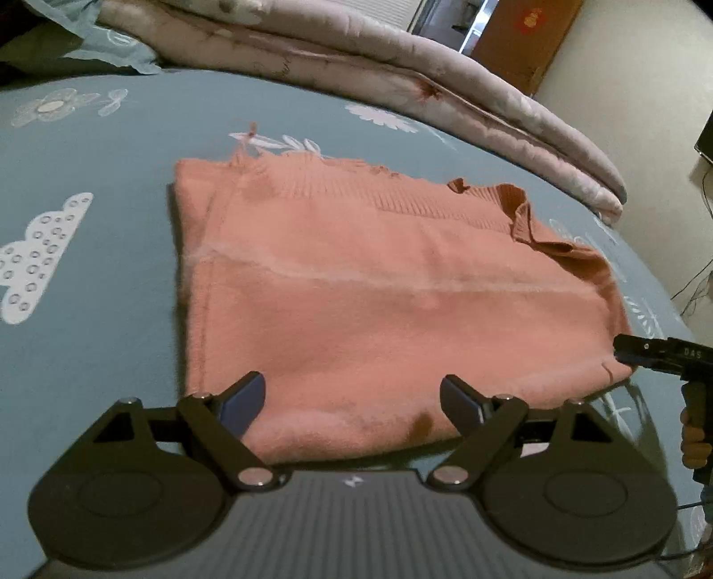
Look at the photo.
(1) How far away from the viewer does point (366, 340) sit (inches)? No need to be exact.
Solution: around 7 inches
(2) Camera distance of the folded pale pink quilt at (401, 67) (inches)? No need to be exact.
Solution: around 23 inches
(3) What distance is point (295, 291) from the camera at (inches)? No need to be exact.
Solution: around 7 inches
(4) How far does point (261, 72) lie from the point of view of this shot (inches)? No need to be exact.
Solution: around 21 inches
(5) How far does the salmon-pink knitted sweater at (357, 290) sit from the blue bedsheet at (89, 356) (inches)? No need to be exact.
Solution: around 6 inches
